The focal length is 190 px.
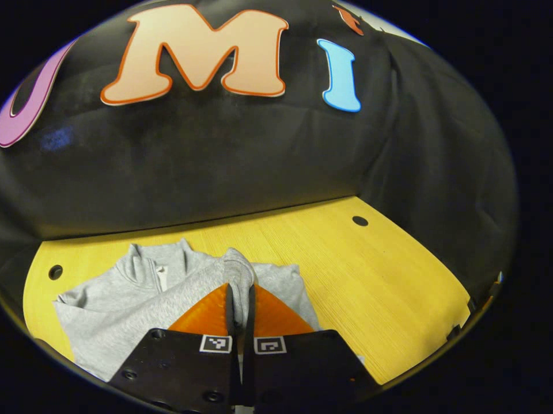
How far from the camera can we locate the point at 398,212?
0.64 m

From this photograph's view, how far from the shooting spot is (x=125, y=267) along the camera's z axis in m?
0.22

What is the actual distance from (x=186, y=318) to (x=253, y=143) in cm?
35.1

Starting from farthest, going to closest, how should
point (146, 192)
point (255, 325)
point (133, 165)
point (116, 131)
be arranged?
1. point (146, 192)
2. point (133, 165)
3. point (116, 131)
4. point (255, 325)

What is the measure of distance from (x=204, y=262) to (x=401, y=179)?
2.309 feet

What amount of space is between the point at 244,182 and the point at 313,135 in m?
0.20

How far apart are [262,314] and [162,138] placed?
339 millimetres

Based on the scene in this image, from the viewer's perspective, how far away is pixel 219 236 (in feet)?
1.28

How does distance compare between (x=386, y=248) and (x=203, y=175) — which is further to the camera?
(x=386, y=248)

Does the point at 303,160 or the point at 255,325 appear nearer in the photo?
the point at 255,325

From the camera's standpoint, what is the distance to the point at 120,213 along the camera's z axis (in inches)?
10.66

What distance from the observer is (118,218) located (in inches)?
10.73

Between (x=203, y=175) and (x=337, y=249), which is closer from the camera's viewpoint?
(x=203, y=175)

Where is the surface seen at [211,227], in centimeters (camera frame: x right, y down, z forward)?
(-15.3, 5.5, 41.3)

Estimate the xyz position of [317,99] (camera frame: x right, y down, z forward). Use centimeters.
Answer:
(10.4, -27.6, 34.8)

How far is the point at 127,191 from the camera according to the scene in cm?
26.3

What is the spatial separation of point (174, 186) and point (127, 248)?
0.614ft

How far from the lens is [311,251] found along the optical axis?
1.302 ft

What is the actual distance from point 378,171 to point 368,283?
1.490 feet

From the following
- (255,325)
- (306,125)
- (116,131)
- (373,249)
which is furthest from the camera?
(373,249)

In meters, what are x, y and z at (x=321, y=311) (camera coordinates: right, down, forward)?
(0.088, 0.204, 0.267)

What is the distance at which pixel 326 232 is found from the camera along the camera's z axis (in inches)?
18.25

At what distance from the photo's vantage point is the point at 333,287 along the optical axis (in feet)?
1.04
